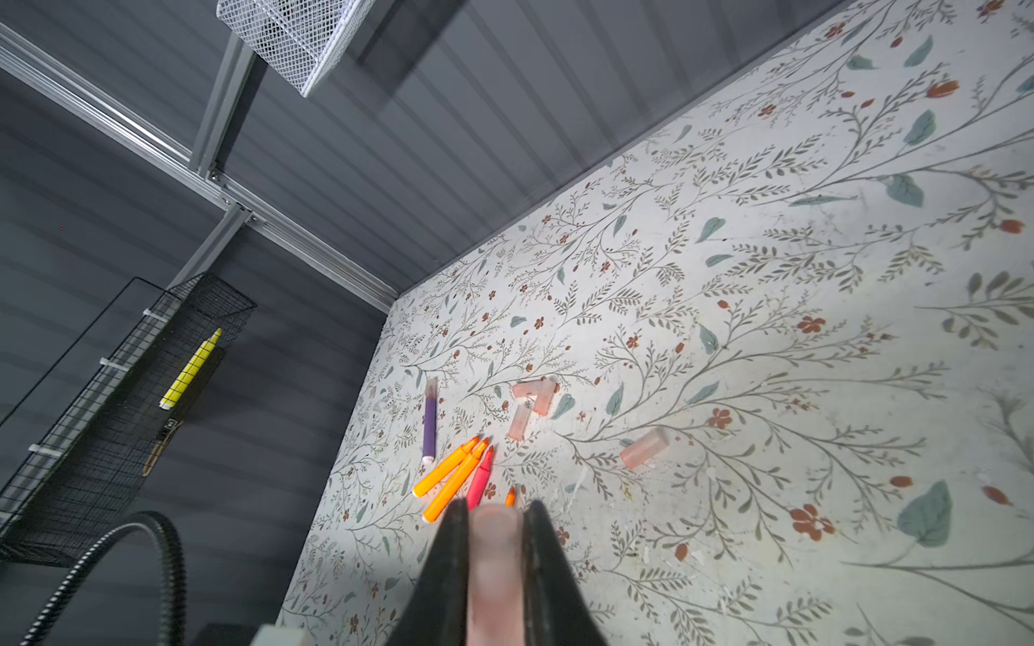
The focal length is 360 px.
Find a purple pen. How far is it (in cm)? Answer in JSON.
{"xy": [432, 380], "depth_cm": 59.5}
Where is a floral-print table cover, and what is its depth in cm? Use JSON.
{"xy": [770, 292], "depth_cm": 29.3}
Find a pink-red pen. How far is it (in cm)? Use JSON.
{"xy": [482, 472], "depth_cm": 40.9}
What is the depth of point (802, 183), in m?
0.317
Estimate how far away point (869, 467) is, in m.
0.209
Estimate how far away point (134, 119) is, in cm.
66.2
